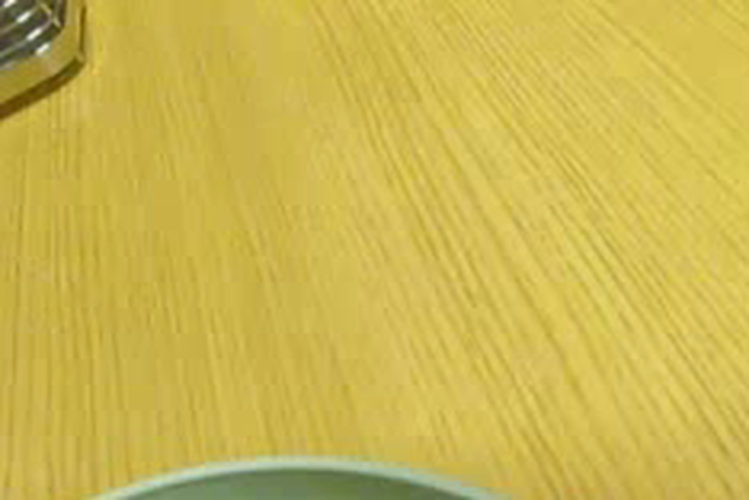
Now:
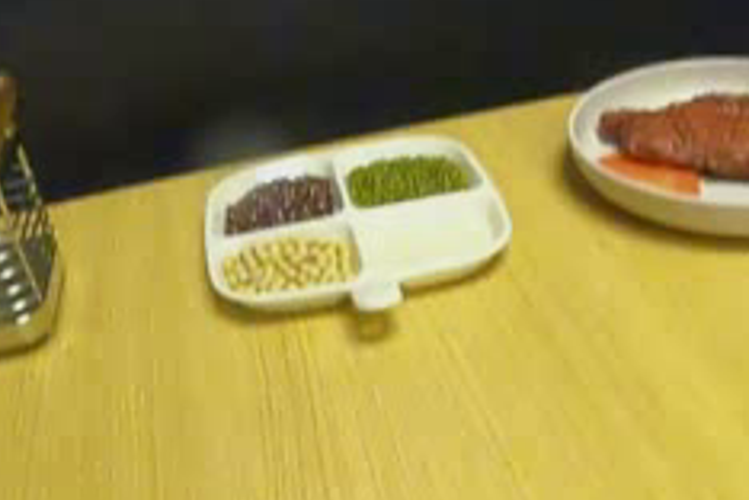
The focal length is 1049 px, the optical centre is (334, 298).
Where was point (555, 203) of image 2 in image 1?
out of view
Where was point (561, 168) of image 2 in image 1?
out of view
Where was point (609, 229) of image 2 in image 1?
out of view
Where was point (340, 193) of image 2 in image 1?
out of view
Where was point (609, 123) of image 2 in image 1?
out of view
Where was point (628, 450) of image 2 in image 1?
out of view
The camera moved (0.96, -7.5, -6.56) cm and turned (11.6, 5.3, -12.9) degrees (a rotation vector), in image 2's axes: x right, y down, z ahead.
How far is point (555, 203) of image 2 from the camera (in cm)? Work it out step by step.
In image 1: out of view, so can't triangulate
Depth: about 55.4 cm
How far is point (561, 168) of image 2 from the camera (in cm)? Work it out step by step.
In image 1: out of view, so can't triangulate
Depth: about 59.1 cm
